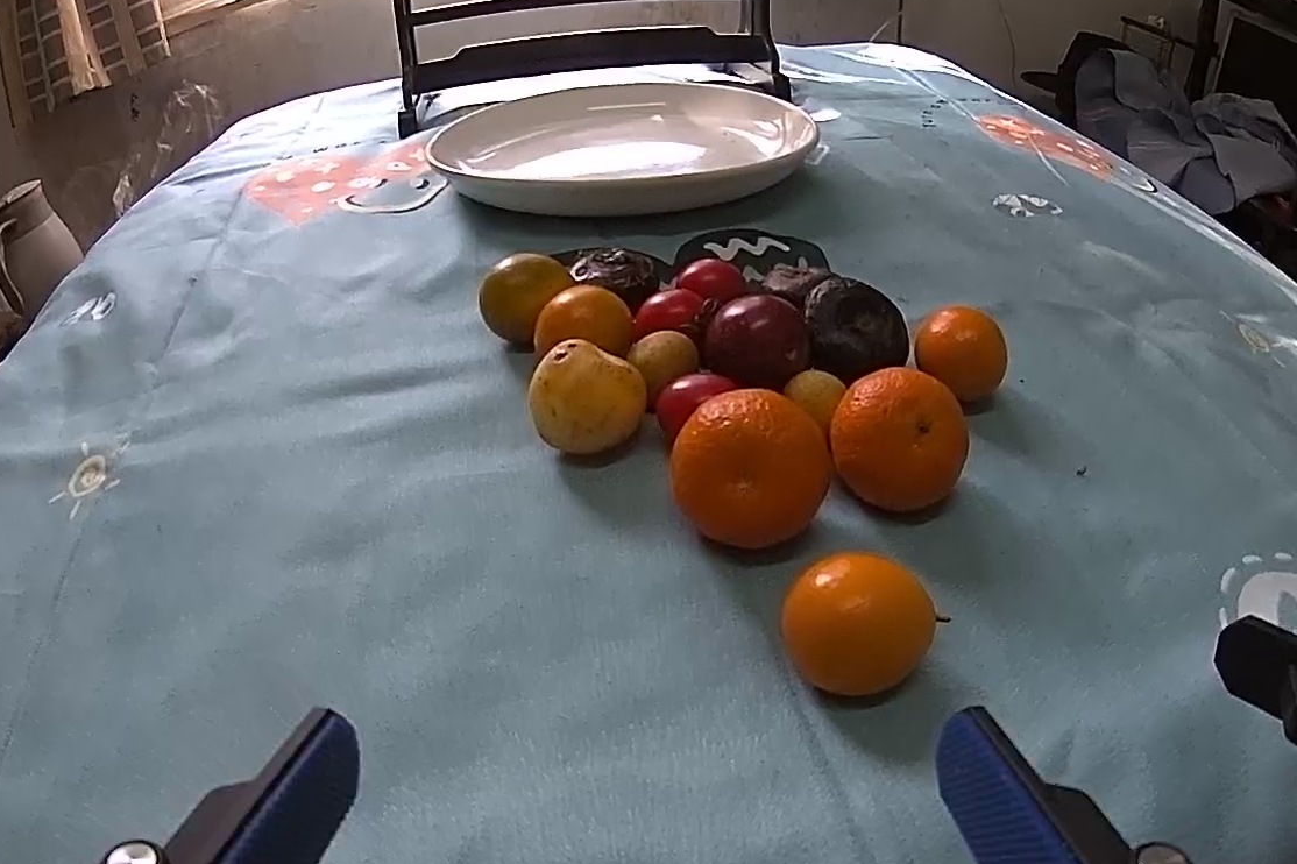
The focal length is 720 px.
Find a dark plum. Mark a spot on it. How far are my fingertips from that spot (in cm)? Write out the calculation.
Where the fingertips would meet: at (644, 695), depth ≈ 13.1 cm
Dark plum: at (757, 339), depth ≈ 24.4 cm
Ahead = object depth − fingertip depth = 24.4 − 13.1 = 11.3 cm
Right of the fingertips ≈ 3.9 cm
Down from the fingertips ≈ -9.4 cm
Straight-line distance = √(ahead² + right² + down²) = √(11.3² + 3.9² + (-9.4)²) = 15.2 cm
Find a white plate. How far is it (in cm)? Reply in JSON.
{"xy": [623, 148], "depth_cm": 46.2}
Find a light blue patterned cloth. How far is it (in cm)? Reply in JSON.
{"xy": [296, 469], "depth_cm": 24.3}
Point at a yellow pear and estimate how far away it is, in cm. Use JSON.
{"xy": [585, 397], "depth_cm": 22.4}
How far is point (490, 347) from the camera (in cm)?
29.2
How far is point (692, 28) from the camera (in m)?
0.586
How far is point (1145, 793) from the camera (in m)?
0.137
